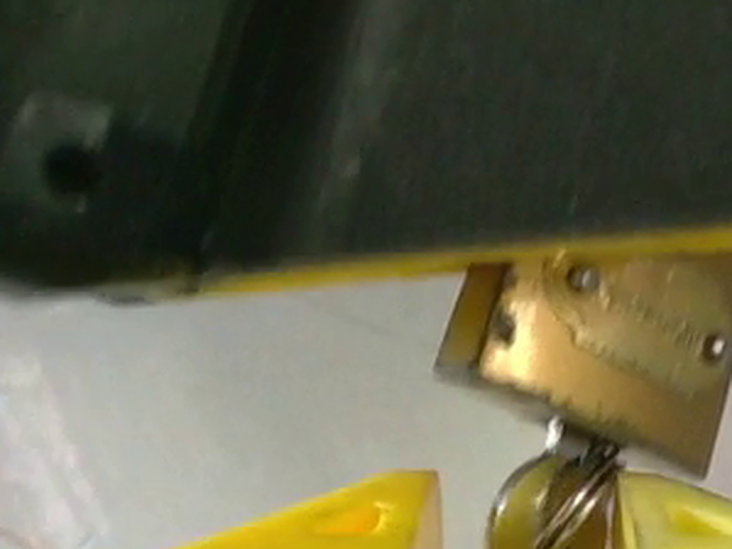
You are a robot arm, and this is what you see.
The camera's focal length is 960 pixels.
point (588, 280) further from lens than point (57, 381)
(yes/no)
no

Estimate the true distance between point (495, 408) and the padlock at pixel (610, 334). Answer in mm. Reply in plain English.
That's roughly 61 mm.

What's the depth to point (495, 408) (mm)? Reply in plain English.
Estimated at 145 mm.

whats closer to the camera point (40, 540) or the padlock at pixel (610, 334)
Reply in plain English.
The padlock at pixel (610, 334) is closest.

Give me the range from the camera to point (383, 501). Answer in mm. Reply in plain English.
It's about 86 mm away.

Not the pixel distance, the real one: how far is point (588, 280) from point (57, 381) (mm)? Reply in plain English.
Just about 99 mm.

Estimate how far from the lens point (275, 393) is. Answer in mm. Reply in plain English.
Estimated at 151 mm.

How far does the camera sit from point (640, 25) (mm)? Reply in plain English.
I'd say 58 mm.

